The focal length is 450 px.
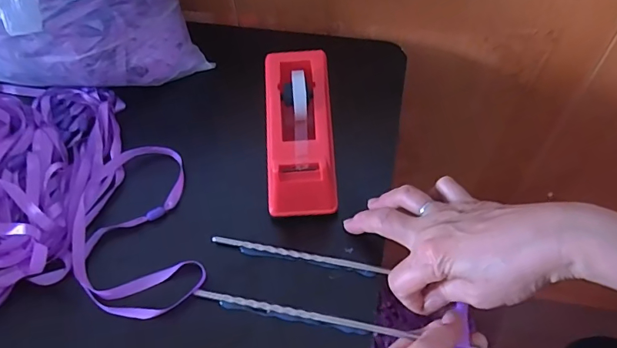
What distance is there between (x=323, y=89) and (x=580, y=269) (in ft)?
0.804

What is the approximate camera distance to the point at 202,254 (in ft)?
1.255

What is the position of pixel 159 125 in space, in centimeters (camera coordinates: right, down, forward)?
(-17.0, -5.6, 51.2)

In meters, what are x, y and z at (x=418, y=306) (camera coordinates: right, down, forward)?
(0.084, 0.102, 0.343)

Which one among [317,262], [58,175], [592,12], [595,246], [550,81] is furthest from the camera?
[550,81]

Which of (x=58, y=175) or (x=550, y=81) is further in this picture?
(x=550, y=81)

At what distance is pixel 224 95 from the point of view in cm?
54.0

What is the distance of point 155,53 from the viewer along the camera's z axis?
0.486 metres

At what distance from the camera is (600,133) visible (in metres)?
0.640

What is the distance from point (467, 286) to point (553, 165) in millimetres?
521

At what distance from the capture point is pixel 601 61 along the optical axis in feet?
1.772

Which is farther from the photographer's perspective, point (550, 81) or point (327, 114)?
point (550, 81)

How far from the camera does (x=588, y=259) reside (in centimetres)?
25.7

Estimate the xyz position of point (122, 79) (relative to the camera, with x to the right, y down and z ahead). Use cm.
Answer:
(-20.3, -10.3, 48.8)

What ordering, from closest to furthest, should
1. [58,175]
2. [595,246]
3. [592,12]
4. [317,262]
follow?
1. [595,246]
2. [317,262]
3. [58,175]
4. [592,12]

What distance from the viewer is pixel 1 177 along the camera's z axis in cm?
40.2

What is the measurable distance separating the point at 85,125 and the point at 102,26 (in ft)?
0.347

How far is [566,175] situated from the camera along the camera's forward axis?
729 mm

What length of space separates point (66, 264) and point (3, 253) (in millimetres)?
49

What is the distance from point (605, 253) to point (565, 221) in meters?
0.026

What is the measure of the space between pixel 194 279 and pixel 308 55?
0.230 metres

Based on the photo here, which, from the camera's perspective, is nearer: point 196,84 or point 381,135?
point 381,135

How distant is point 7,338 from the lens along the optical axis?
1.211 feet
